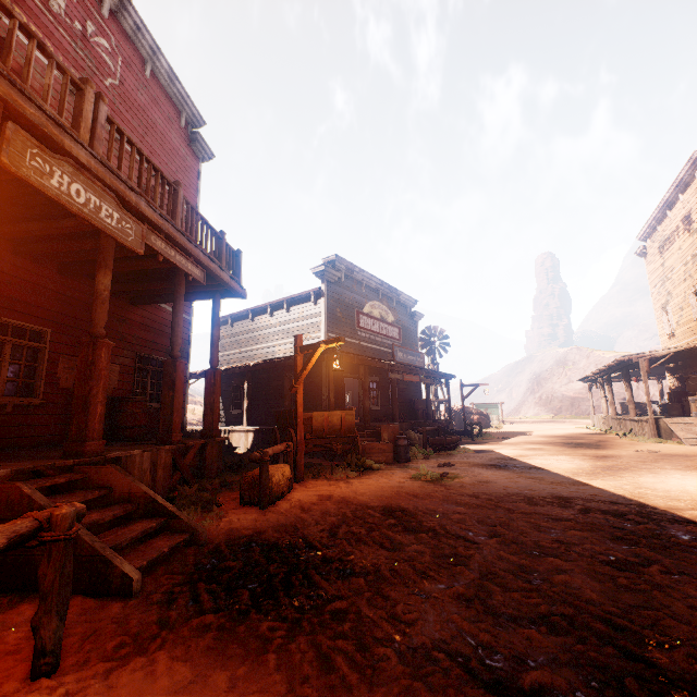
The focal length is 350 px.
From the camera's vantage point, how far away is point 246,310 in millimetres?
18766

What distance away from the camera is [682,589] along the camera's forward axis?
2824 millimetres

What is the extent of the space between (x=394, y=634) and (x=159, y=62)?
15.5 meters

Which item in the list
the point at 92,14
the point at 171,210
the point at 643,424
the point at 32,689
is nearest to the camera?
the point at 32,689

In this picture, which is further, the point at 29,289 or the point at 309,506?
the point at 29,289

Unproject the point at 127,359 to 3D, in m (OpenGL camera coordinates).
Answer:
(-6.00, -0.31, -9.48)

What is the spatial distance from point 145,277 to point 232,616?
7.93 metres

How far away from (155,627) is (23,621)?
1063 millimetres

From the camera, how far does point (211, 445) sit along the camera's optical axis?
8.10 metres

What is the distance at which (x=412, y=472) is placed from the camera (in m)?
8.75

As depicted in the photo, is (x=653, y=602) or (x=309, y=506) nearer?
(x=653, y=602)

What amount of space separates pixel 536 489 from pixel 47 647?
697 centimetres

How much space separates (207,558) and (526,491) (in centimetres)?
545

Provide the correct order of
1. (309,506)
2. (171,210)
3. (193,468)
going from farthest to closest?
(193,468) → (171,210) → (309,506)

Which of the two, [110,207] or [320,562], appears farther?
[110,207]

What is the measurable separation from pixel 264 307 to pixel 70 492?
582 inches

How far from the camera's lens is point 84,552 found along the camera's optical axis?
3051 millimetres

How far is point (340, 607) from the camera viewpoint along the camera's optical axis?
106 inches

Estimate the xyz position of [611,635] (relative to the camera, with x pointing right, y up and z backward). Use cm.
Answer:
(173, -189, -230)

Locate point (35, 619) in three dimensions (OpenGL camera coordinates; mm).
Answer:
(-1857, -1605, -2066)

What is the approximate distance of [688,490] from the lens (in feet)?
20.1

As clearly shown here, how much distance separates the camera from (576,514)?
491 cm

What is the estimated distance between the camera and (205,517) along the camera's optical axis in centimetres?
509
